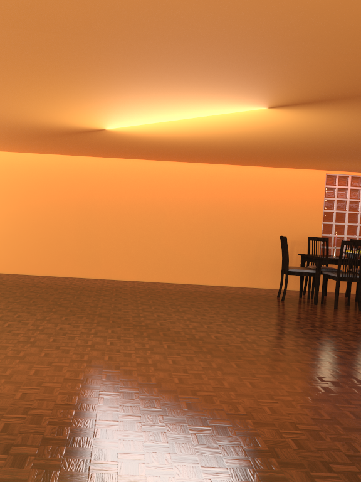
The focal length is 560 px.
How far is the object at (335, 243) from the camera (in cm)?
690.5
